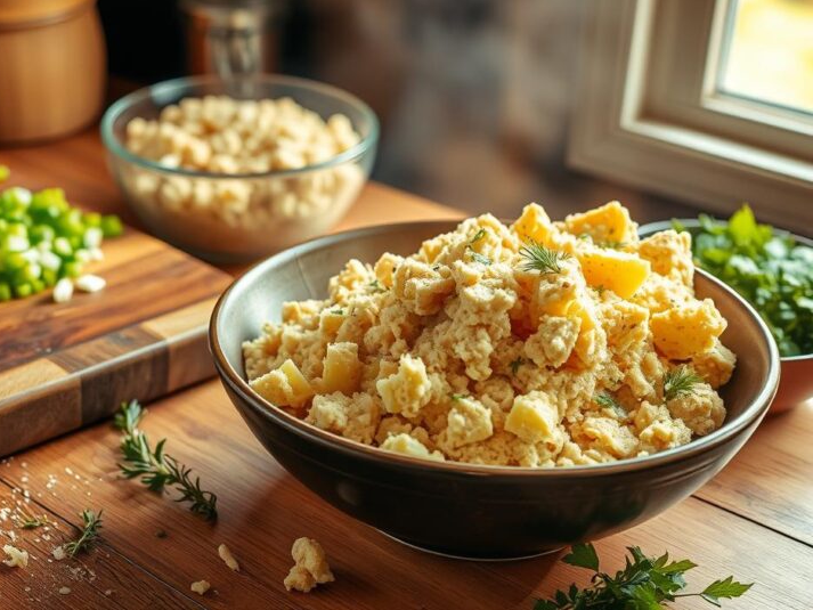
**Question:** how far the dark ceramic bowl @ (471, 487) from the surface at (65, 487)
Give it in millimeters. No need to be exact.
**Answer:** 246 mm.

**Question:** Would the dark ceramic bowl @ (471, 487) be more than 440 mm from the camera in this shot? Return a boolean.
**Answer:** True

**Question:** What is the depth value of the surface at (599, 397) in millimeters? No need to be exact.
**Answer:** 862 mm.

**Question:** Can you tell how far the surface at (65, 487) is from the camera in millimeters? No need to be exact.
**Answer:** 979 mm.

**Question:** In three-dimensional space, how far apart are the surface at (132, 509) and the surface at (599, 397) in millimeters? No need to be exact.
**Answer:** 236 mm.

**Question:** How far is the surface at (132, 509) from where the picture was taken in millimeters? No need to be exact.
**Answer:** 955 mm.

